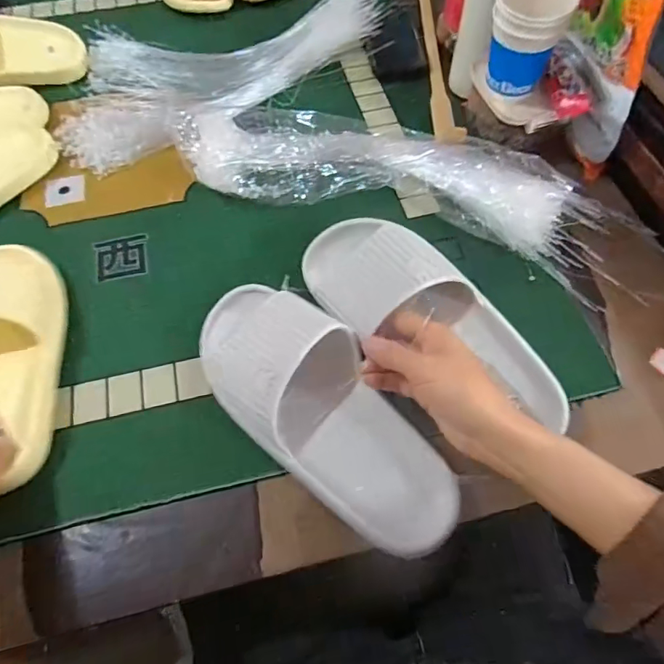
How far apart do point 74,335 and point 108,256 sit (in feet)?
0.329

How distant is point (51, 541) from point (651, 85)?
0.688 m

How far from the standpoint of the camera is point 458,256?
52.5 cm

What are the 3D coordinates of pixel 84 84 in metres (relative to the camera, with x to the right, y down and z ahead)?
(-0.334, -0.334, 0.656)

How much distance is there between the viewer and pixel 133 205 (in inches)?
21.72

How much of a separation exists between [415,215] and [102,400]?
36.9 cm

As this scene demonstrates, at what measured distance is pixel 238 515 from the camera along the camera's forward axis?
15.13 inches

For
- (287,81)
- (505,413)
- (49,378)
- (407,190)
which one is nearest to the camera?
(505,413)

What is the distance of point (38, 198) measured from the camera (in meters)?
0.560

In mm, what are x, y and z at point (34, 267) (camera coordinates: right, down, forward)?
(-301, -65, 491)

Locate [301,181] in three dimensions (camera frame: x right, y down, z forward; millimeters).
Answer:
(-34, -166, 537)

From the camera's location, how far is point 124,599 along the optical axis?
36.8 cm

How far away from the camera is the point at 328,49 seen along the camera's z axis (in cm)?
68.0

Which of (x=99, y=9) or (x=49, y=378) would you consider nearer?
(x=49, y=378)

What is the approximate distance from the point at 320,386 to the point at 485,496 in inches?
6.34

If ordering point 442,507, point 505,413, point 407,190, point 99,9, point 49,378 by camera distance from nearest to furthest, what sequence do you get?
1. point 505,413
2. point 442,507
3. point 49,378
4. point 407,190
5. point 99,9

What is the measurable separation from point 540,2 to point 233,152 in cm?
33.7

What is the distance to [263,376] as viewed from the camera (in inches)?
14.91

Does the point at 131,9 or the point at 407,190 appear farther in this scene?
the point at 131,9

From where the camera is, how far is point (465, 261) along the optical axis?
52.2 cm

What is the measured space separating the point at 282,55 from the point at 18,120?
0.356 metres

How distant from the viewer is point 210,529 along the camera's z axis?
1.245 feet

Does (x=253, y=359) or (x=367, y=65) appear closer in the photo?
(x=253, y=359)
